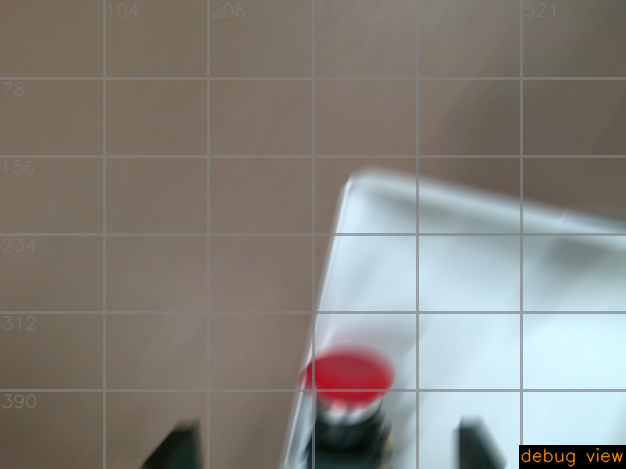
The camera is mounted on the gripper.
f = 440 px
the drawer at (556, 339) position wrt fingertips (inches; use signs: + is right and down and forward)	4.2, -0.9, 1.7
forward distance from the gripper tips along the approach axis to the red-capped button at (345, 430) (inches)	0.9
